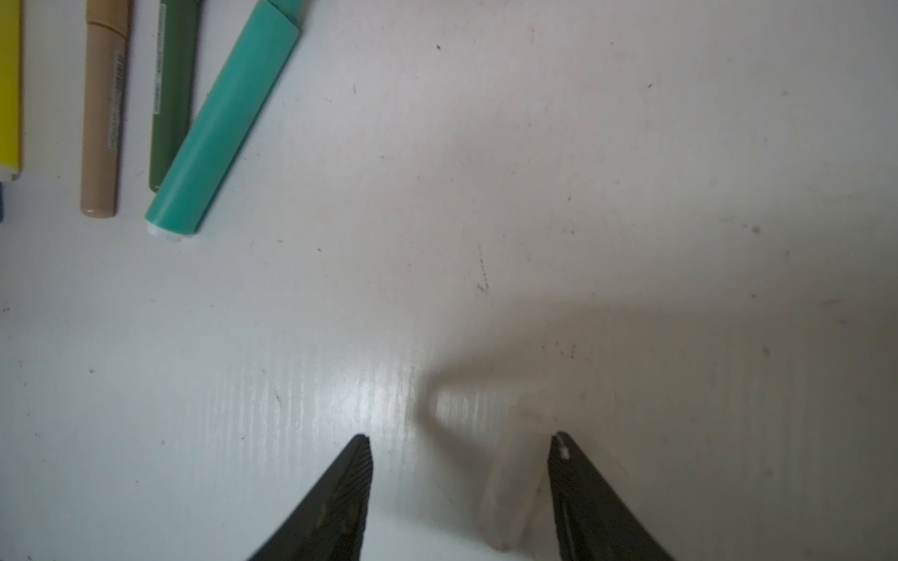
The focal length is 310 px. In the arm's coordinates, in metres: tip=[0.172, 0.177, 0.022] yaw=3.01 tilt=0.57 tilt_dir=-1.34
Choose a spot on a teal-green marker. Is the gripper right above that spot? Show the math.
Teal-green marker: pixel (269, 36)
Where the gripper would land: (469, 430)
Error right in the image: about -0.073 m
Error up in the image: about 0.136 m
Image right, in the arm's axes = (cos(yaw), sin(yaw)) = (cos(3.01), sin(3.01)) = (-0.991, 0.131)
Image up, in the arm's axes = (-sin(yaw), cos(yaw)) = (-0.131, -0.991)
Move = error right * image right + error up * image up = -0.073 * (-0.991, 0.131) + 0.136 * (-0.131, -0.991) = (0.055, -0.144) m
Target = tip + move = (0.172, 0.177) + (0.055, -0.144) = (0.227, 0.033) m
Length of the move = sqrt(0.055^2 + (-0.144)^2) = 0.154 m
Lined up (within 0.02 m)? 0.154 >= 0.02, so no
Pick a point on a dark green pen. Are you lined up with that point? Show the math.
Dark green pen: pixel (173, 121)
Where the gripper would land: (469, 430)
Error right in the image: about -0.125 m
Error up in the image: about 0.113 m
Image right, in the arm's axes = (cos(yaw), sin(yaw)) = (cos(3.01), sin(3.01)) = (-0.991, 0.131)
Image up, in the arm's axes = (-sin(yaw), cos(yaw)) = (-0.131, -0.991)
Move = error right * image right + error up * image up = -0.125 * (-0.991, 0.131) + 0.113 * (-0.131, -0.991) = (0.109, -0.128) m
Target = tip + move = (0.172, 0.177) + (0.109, -0.128) = (0.281, 0.049) m
Length of the move = sqrt(0.109^2 + (-0.128)^2) = 0.168 m
Lined up (within 0.02 m)? 0.168 >= 0.02, so no
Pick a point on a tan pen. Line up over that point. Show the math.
Tan pen: pixel (101, 110)
Where the gripper would land: (469, 430)
Error right in the image: about -0.166 m
Error up in the image: about 0.122 m
Image right, in the arm's axes = (cos(yaw), sin(yaw)) = (cos(3.01), sin(3.01)) = (-0.991, 0.131)
Image up, in the arm's axes = (-sin(yaw), cos(yaw)) = (-0.131, -0.991)
Move = error right * image right + error up * image up = -0.166 * (-0.991, 0.131) + 0.122 * (-0.131, -0.991) = (0.149, -0.143) m
Target = tip + move = (0.172, 0.177) + (0.149, -0.143) = (0.321, 0.034) m
Length of the move = sqrt(0.149^2 + (-0.143)^2) = 0.207 m
Lined up before moving (within 0.02 m)? 0.207 >= 0.02, so no
